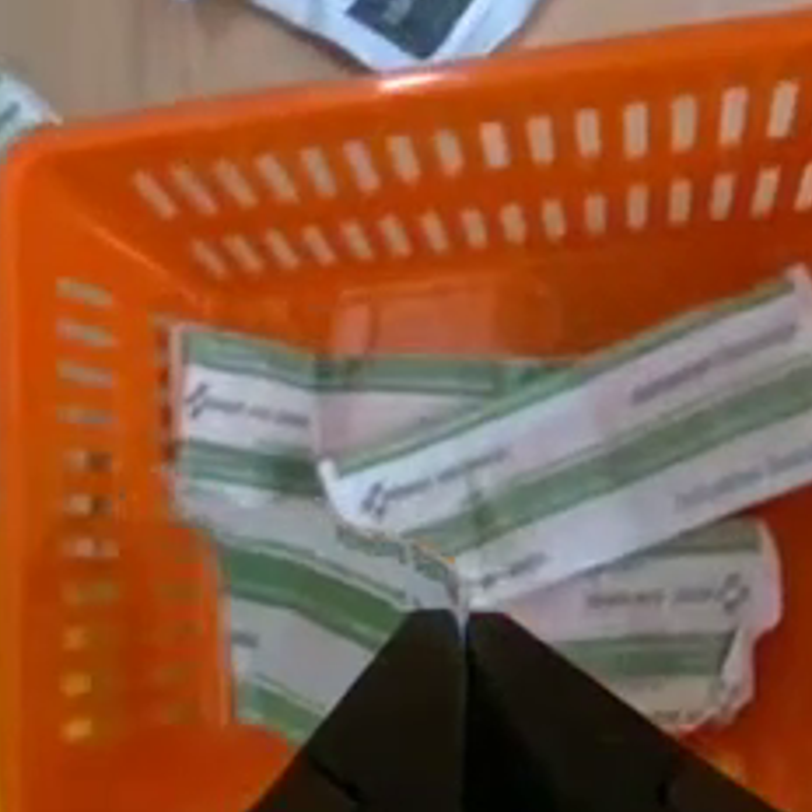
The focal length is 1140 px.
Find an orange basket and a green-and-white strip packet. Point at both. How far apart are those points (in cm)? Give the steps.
Orange basket: at (502, 208), depth ≈ 19.3 cm
Green-and-white strip packet: at (705, 418), depth ≈ 18.5 cm
Gap across the image ≈ 4.8 cm
Depth gap = 19.3 - 18.5 = 0.8 cm
Total distance = sqrt(gap across the image^2 + depth gap^2) = sqrt(4.8^2 + 0.8^2) = 4.9 cm
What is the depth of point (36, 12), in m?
0.241
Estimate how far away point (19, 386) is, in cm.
17.0
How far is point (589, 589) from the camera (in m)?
0.195
